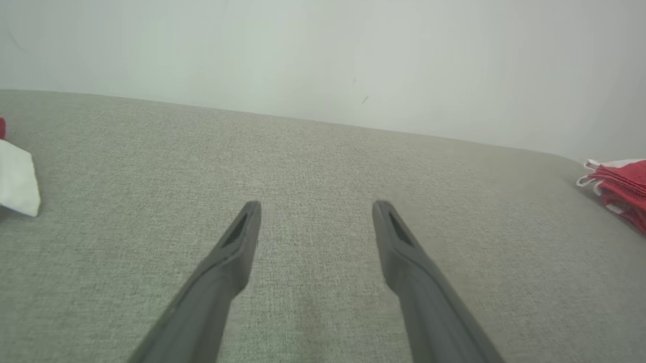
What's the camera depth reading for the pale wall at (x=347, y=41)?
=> 50.1 centimetres
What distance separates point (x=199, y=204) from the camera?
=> 19.2 centimetres
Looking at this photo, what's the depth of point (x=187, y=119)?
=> 30.5 centimetres
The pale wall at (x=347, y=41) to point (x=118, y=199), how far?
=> 45.0 centimetres
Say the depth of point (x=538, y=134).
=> 70.3 centimetres
